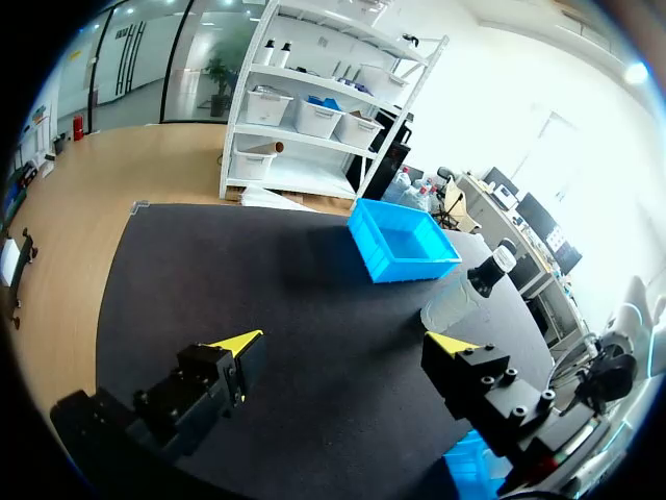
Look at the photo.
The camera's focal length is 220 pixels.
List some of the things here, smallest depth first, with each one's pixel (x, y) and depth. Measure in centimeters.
- clear bottle: [463, 296]; 31.1 cm
- blue plastic bin: [394, 242]; 51.3 cm
- white metal shelf: [331, 84]; 99.9 cm
- white storage bin: [262, 108]; 104.5 cm
- white storage bin: [382, 83]; 110.6 cm
- white metal shelf: [284, 131]; 116.7 cm
- white storage bin: [313, 120]; 118.3 cm
- cardboard tube: [275, 147]; 126.0 cm
- white storage bin: [245, 166]; 128.1 cm
- white storage bin: [355, 130]; 133.2 cm
- white metal shelf: [285, 173]; 156.4 cm
- office chair: [454, 215]; 175.2 cm
- clear bottle: [402, 180]; 188.3 cm
- computer monitor: [495, 175]; 236.2 cm

